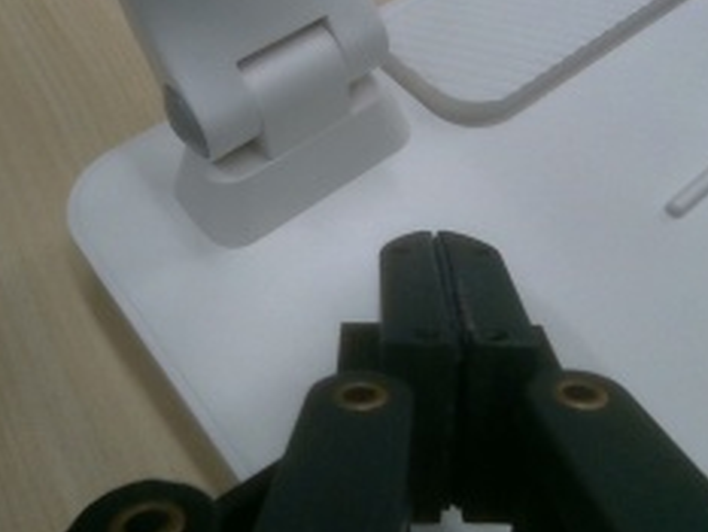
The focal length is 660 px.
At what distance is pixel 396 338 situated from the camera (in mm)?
77

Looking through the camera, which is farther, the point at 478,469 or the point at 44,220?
the point at 44,220

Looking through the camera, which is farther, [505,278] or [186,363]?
[186,363]

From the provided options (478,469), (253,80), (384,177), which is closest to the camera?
(478,469)

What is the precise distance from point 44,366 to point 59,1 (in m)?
0.118

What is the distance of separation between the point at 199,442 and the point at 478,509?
0.061 metres

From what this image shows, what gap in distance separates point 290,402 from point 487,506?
0.140 ft

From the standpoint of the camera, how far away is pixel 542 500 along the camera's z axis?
0.063m

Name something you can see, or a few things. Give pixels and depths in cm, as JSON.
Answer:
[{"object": "arm hinge", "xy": [262, 95], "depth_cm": 10.8}]

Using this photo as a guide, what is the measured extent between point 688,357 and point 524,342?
53 mm

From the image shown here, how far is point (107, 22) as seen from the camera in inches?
7.38

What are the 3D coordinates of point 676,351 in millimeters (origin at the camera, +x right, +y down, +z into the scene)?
(55, 15, 112)

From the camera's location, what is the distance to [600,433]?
2.43 inches

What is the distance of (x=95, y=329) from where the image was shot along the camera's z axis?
13.5 cm

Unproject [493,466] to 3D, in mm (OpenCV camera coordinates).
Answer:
(16, 23, 76)

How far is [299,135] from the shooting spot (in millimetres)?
117

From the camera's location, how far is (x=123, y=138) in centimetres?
16.3

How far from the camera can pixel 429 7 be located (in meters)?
0.151
